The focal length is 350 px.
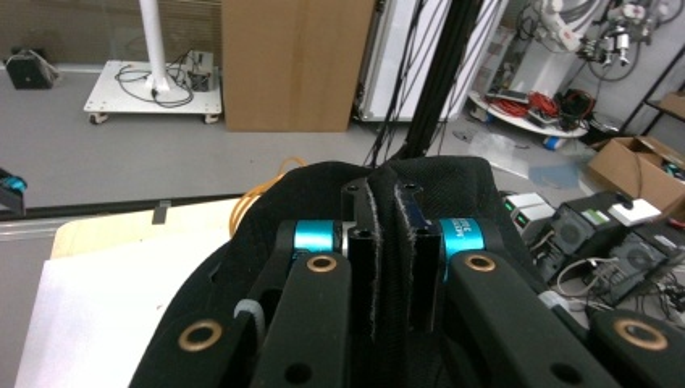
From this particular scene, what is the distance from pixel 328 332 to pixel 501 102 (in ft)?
10.04

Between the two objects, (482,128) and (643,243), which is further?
(482,128)

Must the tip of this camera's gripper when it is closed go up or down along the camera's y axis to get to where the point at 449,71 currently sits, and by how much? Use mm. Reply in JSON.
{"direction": "up", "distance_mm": 467}

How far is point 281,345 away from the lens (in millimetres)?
50

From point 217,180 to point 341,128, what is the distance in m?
0.89

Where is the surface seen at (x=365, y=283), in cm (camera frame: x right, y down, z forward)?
(0.5, 2.1, 8.1)

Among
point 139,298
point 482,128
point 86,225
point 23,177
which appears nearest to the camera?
point 139,298

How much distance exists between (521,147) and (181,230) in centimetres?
256.5

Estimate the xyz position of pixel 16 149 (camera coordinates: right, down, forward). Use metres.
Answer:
(-1.473, -0.199, 1.578)

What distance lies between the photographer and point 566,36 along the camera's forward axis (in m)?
2.30

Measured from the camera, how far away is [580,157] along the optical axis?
2.63 meters

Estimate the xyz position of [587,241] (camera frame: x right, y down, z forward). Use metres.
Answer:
(0.954, 0.188, 1.358)

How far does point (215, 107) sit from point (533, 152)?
220.7 cm

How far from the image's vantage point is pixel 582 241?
136.7cm

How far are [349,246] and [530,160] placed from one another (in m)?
2.71

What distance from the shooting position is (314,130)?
218.1cm

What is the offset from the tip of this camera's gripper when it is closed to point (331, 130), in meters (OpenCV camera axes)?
(-0.075, -0.406, 2.108)

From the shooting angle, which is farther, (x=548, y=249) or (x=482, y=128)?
(x=482, y=128)

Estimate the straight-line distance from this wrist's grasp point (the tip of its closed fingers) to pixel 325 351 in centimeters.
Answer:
6.7

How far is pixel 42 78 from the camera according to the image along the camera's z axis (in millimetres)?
1985

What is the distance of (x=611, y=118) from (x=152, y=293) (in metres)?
3.45

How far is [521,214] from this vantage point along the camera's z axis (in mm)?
1677

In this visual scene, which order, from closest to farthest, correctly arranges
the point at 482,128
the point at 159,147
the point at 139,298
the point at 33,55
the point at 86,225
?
the point at 139,298 < the point at 86,225 < the point at 159,147 < the point at 33,55 < the point at 482,128

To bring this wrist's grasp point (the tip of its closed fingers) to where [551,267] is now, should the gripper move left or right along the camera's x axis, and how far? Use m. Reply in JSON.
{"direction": "right", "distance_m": 0.891}

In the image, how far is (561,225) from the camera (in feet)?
4.72

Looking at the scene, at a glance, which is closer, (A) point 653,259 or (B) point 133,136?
(A) point 653,259

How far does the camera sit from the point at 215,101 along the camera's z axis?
2.09 m
